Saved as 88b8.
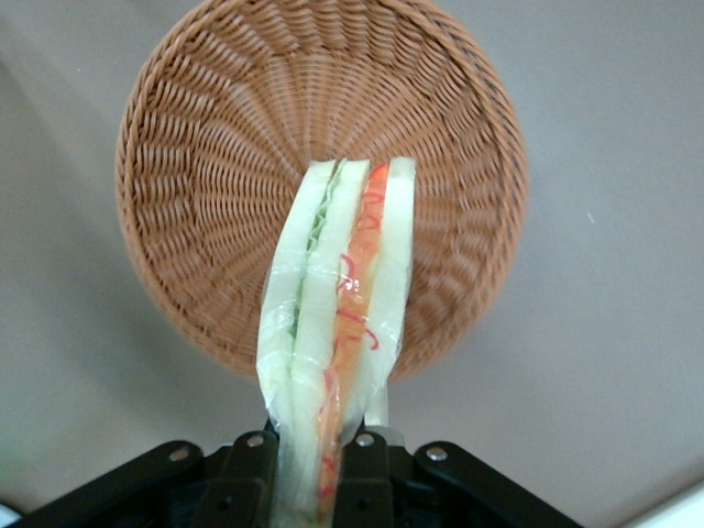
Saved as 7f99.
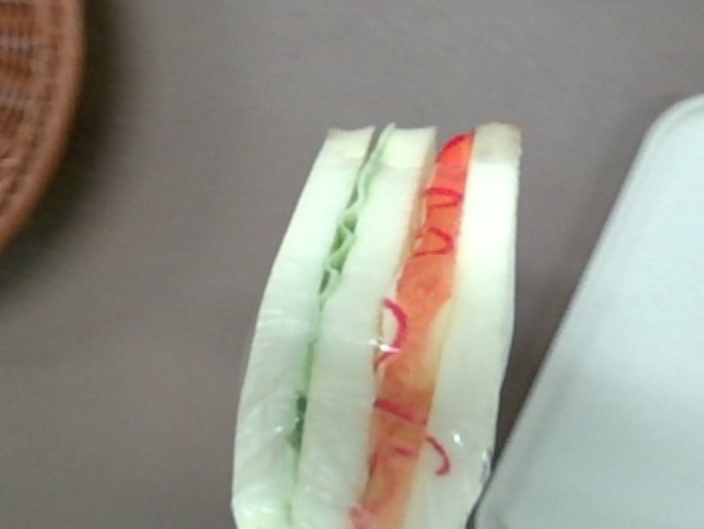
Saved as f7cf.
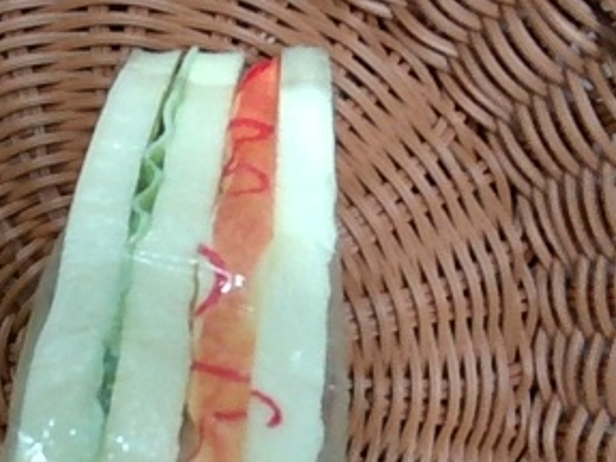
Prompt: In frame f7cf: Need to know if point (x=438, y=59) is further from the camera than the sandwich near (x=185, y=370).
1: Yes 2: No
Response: 1

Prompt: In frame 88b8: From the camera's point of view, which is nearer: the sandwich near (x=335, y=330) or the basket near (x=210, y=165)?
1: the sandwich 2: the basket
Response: 1

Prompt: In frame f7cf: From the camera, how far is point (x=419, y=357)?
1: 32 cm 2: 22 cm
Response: 2

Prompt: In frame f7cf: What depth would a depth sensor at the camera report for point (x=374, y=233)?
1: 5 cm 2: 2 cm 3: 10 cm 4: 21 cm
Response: 4

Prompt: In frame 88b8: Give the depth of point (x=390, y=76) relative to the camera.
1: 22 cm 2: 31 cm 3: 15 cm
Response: 2

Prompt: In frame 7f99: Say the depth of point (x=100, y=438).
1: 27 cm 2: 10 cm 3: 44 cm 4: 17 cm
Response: 3

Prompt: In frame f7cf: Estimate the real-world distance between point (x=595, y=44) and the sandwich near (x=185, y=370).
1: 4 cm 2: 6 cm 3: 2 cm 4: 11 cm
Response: 4

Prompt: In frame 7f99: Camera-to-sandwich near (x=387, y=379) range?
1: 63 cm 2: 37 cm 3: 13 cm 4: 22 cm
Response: 3

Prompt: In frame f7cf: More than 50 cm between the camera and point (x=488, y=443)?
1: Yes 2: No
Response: 2

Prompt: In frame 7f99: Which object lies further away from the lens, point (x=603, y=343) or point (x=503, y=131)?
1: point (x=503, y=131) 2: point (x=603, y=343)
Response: 2

